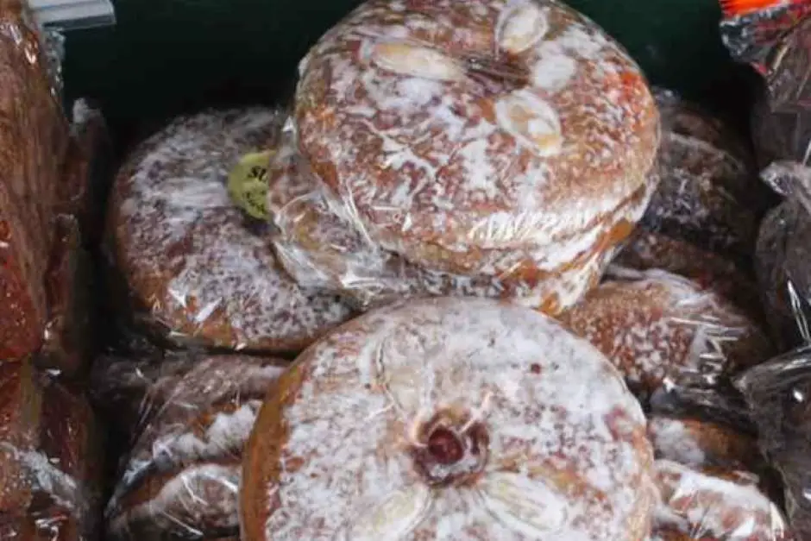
The spot at pixel 328,121 sits 47 cm from the camera.
The range from the camera to the green label sticker is 51 cm.
Between the round gingerbread cake @ 207,242 and the green label sticker @ 251,185, the distance is 2 cm.
The actual distance between the spot at pixel 556,88 and the spot at pixel 713,427 is close to 10 cm.
Of the pair the spot at pixel 204,77 and the spot at pixel 556,88, the one farther out is the spot at pixel 204,77.
